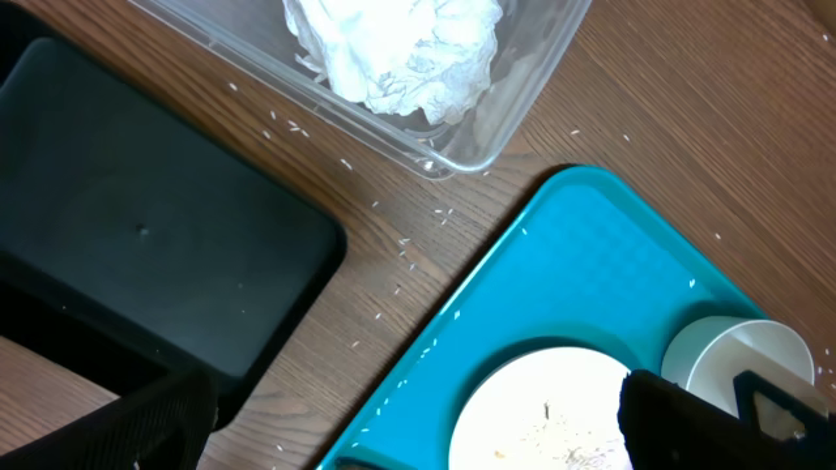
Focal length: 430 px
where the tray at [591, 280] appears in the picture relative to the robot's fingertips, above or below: Above.
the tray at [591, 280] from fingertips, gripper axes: Right: 15 cm / down: 12 cm / forward: 24 cm.
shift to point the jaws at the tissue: Left: 1 cm / up: 6 cm.
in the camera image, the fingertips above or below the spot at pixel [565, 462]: Above.
